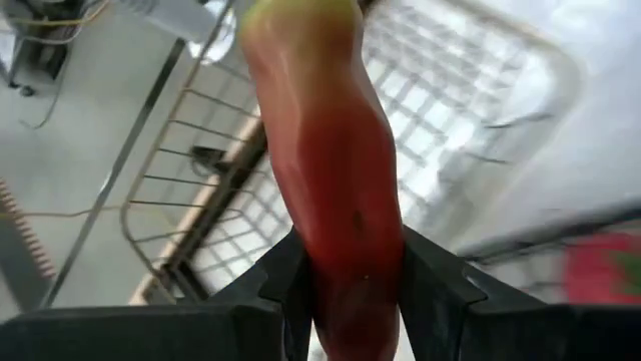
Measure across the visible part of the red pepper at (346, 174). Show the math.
Actual span ~ 3.0 cm
Edges: (280, 191), (395, 162)
Span in pixels = sqrt((395 - 280)**2 + (191 - 162)**2) = 119 px
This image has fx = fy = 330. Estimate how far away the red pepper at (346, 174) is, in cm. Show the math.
Distance = focal length * actual span / span in pixels = 330 * 3.0 / 119 = 8.3 cm
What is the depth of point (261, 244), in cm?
35.5
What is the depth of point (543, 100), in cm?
24.5
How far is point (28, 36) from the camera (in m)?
2.142
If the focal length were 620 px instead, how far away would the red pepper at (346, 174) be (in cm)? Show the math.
Distance = focal length * actual span / span in pixels = 620 * 3.0 / 119 = 15.6 cm
